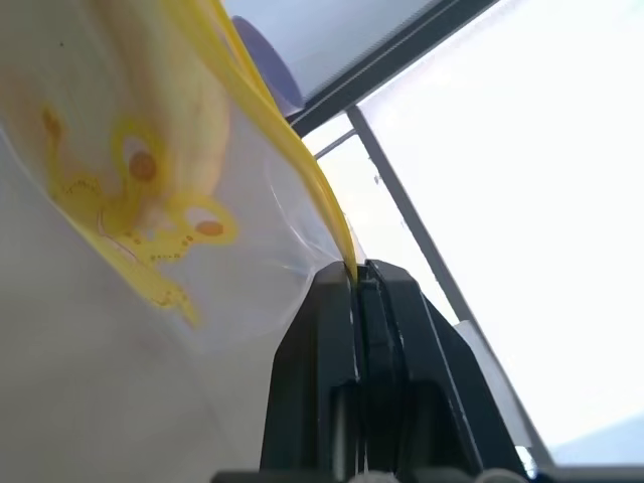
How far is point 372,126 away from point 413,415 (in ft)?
2.645

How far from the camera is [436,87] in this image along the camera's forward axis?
77.4 centimetres

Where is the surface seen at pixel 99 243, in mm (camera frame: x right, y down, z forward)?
(-94, 1, 168)

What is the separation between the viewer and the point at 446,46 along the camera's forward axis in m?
0.767

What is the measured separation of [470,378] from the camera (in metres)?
0.062

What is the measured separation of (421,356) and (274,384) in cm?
2.4

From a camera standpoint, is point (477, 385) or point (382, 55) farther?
point (382, 55)

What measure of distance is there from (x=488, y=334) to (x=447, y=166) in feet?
1.066

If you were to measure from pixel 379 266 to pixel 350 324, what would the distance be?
0.061 feet

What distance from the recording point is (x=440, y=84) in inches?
30.40

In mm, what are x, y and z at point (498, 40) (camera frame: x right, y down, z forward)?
(341, -380, 737)

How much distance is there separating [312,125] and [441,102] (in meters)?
0.260

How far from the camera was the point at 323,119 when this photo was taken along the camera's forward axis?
810mm

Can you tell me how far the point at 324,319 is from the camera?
0.070m

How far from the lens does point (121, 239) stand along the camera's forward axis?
16.3 cm

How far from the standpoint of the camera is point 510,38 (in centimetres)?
73.0

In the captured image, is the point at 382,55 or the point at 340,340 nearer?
the point at 340,340

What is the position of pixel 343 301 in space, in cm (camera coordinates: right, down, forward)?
(0.5, 1.1, 7.4)

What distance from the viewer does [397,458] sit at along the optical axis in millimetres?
64
